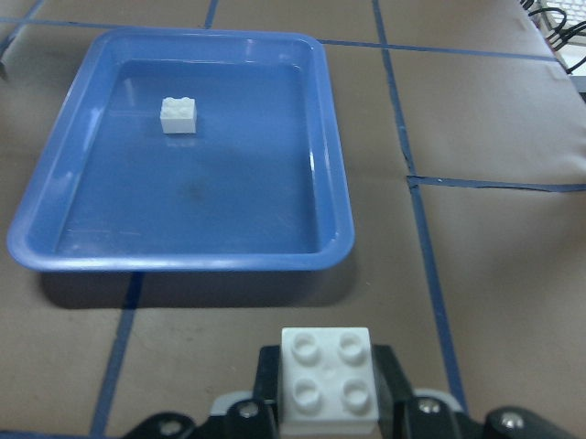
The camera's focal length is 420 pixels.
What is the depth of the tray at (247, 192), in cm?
37.7
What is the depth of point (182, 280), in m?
0.335
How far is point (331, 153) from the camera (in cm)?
39.2
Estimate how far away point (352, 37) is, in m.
0.584
